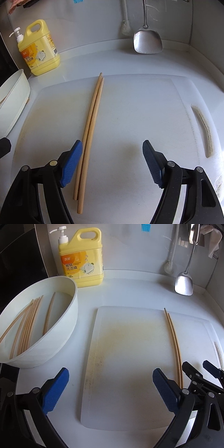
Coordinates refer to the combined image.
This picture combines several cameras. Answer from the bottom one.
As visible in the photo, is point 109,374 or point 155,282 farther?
point 155,282

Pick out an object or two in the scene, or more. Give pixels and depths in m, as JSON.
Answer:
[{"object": "yellow detergent jug", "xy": [83, 262], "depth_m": 0.262}, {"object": "yellowish stain", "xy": [121, 334], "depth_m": 0.219}, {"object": "white basin", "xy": [69, 313], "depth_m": 0.177}]

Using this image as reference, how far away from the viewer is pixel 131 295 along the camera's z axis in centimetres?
31.4

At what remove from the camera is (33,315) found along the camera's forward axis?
0.797 feet

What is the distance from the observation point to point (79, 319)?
0.259 meters

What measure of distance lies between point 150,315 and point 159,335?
0.062 m

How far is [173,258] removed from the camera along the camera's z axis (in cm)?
28.5

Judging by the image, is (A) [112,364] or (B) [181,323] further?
(B) [181,323]

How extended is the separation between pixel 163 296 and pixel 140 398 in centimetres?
32.5

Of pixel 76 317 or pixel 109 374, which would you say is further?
pixel 76 317

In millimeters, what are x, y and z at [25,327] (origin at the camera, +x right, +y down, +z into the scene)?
(-238, -25, 219)

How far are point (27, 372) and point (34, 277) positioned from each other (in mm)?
342

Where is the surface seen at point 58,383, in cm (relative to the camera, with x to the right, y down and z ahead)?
(-4.8, 4.2, 7.9)

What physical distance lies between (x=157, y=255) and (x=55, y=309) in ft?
1.360

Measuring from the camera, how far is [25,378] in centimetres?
17.1

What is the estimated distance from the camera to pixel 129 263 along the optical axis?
1.122 feet

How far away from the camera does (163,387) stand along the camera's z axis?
7.9cm

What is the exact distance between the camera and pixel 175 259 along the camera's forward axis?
0.287 metres
